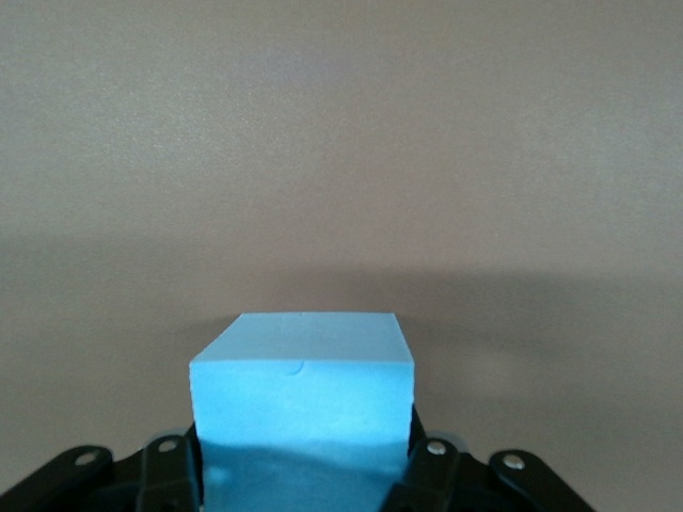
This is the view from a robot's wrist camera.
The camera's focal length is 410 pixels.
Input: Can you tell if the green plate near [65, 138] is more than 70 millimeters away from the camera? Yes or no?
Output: I don't see the green plate anywhere in the frame.
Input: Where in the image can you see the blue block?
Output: [303, 384]
